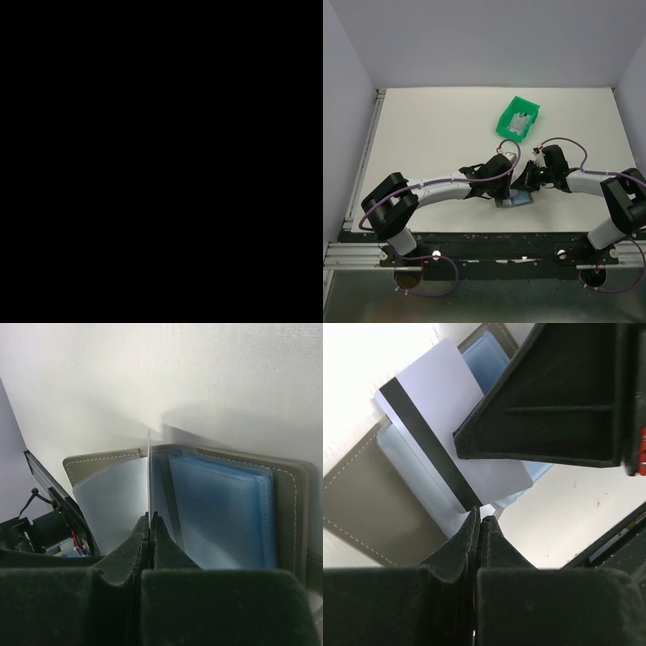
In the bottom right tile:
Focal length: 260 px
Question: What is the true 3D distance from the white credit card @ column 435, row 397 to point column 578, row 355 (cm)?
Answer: 7.1 cm or so.

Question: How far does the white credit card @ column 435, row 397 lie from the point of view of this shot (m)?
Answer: It's 0.135 m away.

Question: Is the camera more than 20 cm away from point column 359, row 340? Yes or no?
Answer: No

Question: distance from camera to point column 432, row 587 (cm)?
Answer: Around 4.1 cm.

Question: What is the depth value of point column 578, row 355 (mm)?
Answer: Roughly 97 mm from the viewpoint.

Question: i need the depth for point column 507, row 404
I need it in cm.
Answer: 11.8 cm, roughly.

